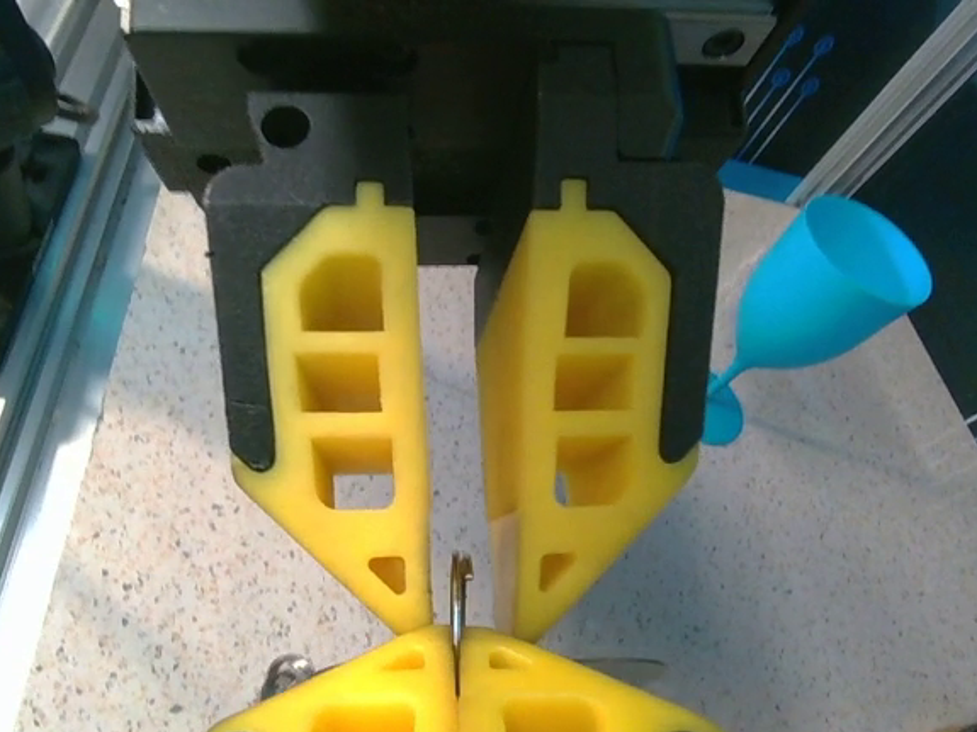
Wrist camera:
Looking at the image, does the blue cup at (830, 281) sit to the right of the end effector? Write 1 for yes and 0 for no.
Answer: 1
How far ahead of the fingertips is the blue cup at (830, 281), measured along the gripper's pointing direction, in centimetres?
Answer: 28.4 cm
